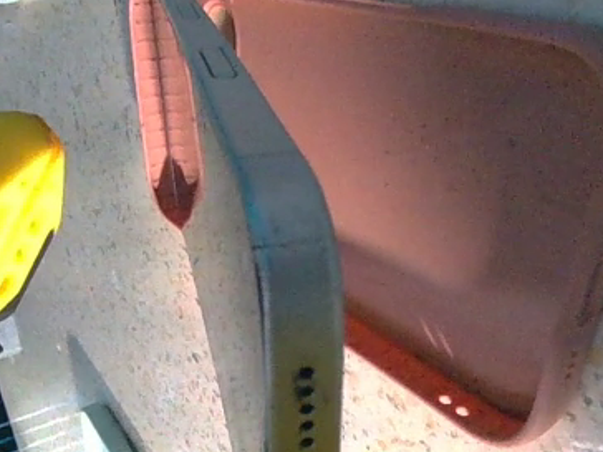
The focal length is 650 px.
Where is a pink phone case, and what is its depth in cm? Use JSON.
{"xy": [476, 141], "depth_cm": 11.2}
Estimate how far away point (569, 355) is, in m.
0.11
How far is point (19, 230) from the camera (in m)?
0.20
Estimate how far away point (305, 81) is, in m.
0.14
